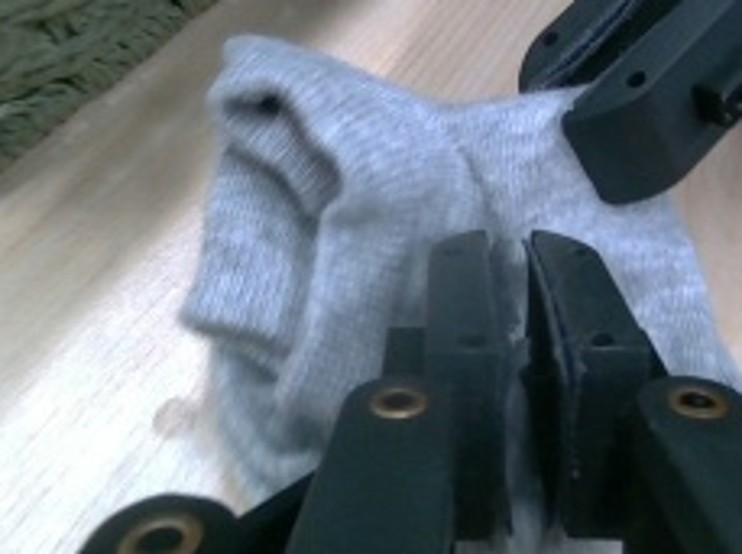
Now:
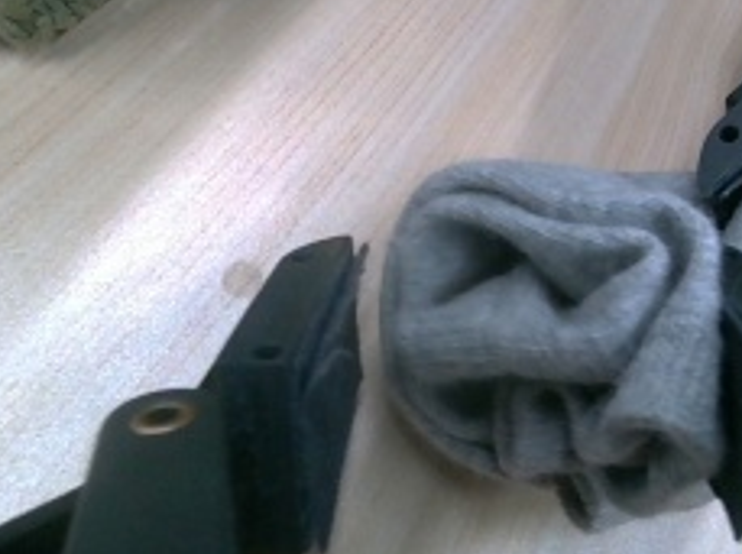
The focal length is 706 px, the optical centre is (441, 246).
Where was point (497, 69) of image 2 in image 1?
hidden
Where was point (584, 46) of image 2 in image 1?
hidden
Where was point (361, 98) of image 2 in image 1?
hidden
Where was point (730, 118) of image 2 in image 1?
moved
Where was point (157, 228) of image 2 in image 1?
[86, 370]
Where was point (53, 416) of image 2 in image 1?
out of view
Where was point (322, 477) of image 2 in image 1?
on the gripper
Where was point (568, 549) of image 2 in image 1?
out of view
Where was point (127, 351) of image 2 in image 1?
[47, 508]
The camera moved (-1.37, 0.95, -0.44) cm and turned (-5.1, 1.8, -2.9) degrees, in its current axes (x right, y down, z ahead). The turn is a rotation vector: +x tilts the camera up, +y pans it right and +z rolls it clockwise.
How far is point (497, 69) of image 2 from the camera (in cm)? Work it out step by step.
Same point in image 1: hidden, so can't triangulate
Estimated depth: about 15.2 cm
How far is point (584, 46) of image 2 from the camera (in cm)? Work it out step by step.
Same point in image 1: hidden, so can't triangulate
Estimated depth: about 16.5 cm
